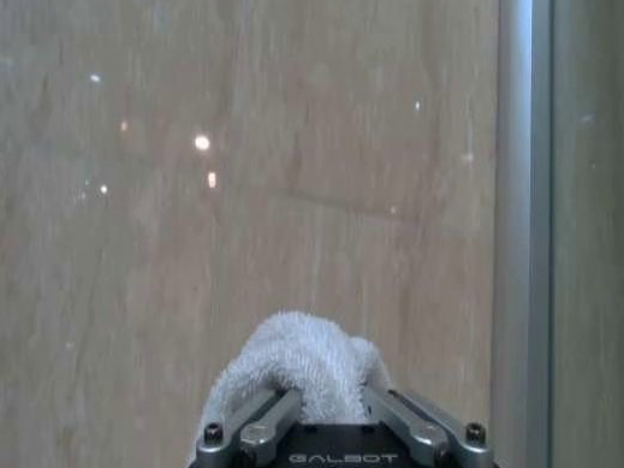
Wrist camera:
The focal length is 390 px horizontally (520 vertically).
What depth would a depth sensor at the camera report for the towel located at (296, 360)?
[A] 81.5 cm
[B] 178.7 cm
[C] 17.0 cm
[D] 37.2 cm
[C] 17.0 cm

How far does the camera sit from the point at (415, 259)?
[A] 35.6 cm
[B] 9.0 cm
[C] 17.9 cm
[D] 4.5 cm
[A] 35.6 cm

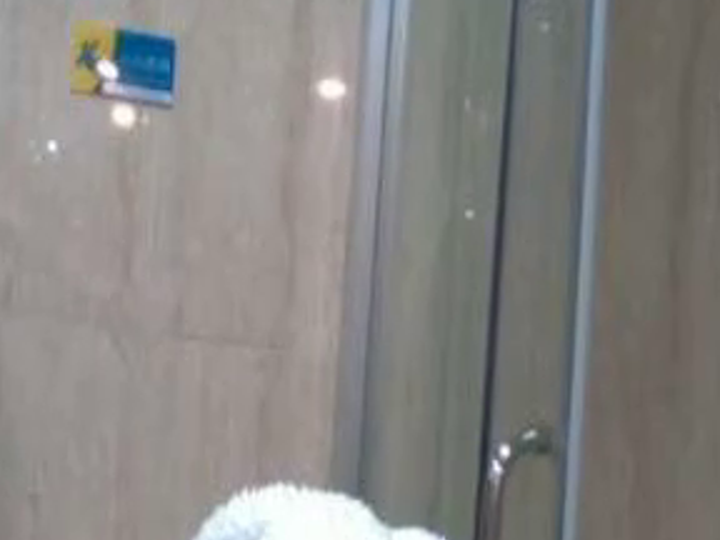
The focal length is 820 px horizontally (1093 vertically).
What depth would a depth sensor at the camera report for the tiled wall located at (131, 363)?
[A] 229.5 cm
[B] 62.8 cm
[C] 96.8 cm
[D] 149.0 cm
[C] 96.8 cm

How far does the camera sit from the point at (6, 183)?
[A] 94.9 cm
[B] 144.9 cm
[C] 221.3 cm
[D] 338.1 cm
[A] 94.9 cm

